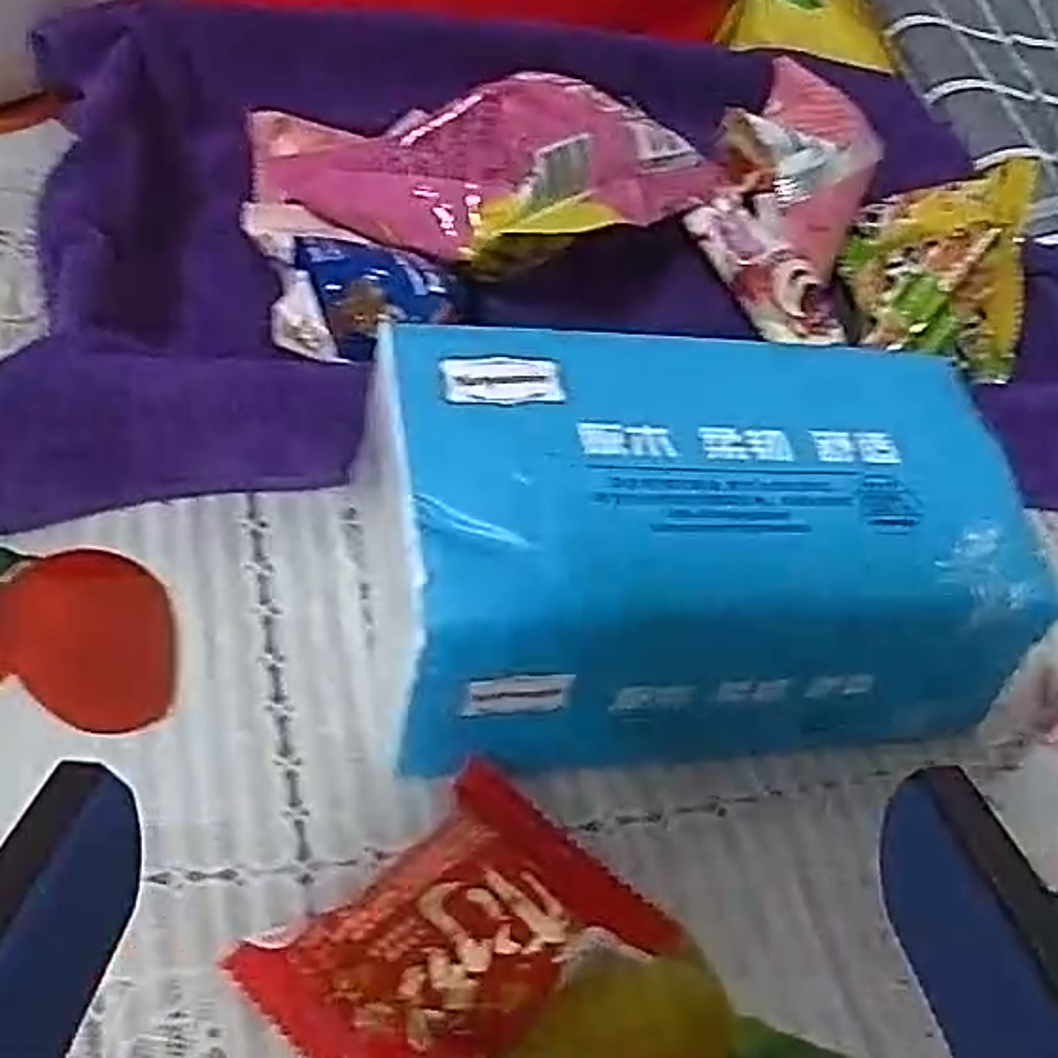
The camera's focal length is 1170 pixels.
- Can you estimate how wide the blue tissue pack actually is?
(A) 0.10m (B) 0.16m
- A
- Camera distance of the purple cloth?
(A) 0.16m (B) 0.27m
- B
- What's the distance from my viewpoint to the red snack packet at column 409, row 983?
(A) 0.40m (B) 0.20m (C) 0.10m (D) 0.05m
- B
